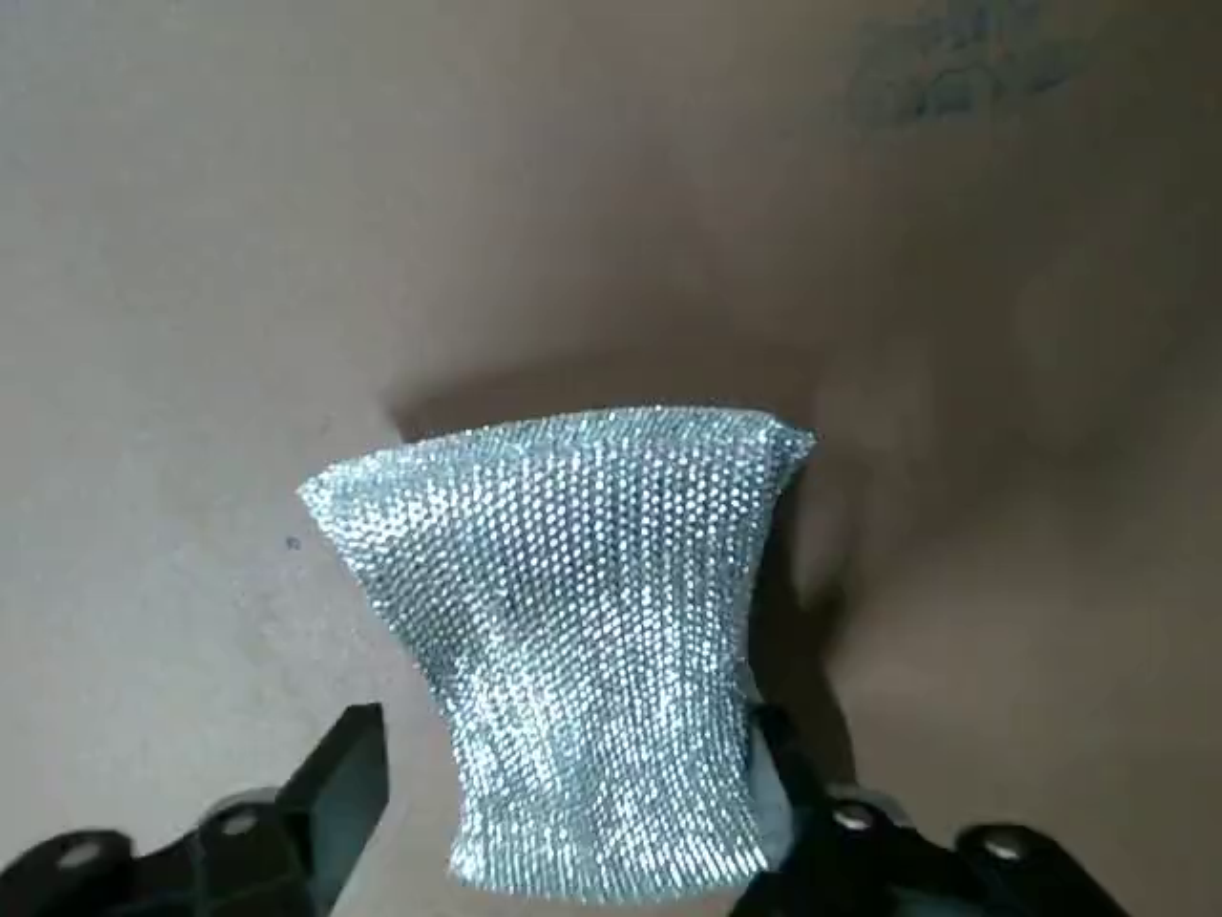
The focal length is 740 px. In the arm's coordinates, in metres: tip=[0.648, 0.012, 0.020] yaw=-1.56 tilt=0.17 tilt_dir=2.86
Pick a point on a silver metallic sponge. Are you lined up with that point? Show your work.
Silver metallic sponge: at (562, 564)
Spot straight below the gripper: (572, 720)
Gap right in the image ≈ 0.000 m
Gap up in the image ≈ 0.042 m
Image right, in the arm's axes = (cos(yaw), sin(yaw)) = (cos(-1.56), sin(-1.56)) = (0.011, -1.000)
Image up, in the arm's axes = (-sin(yaw), cos(yaw)) = (1.000, 0.011)
Move = gap right × image right + gap up × image up = 0.000 × (0.011, -1.000) + 0.042 × (1.000, 0.011) = (0.042, 0.000) m
Target = tip + move = (0.648, 0.012) + (0.042, 0.000) = (0.690, 0.012) m
Distance to move = √(0.042² + 0.000²) = 0.042 m
Lined up (within 0.02 m)? 0.042 ≥ 0.02, so no
